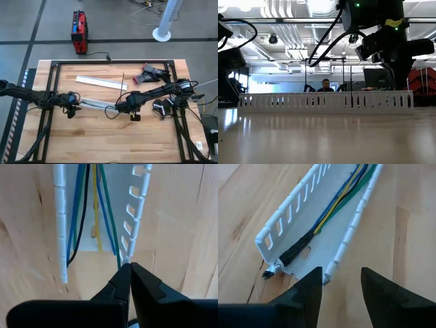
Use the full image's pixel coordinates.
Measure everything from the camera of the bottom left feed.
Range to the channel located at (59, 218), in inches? 5.1 in
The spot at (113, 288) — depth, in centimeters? 6.7 cm
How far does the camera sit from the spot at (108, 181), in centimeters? 12.3 cm
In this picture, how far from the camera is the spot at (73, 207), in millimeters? 131 mm
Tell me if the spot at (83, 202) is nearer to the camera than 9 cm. no
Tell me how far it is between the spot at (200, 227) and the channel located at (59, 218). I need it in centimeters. 15.0 cm
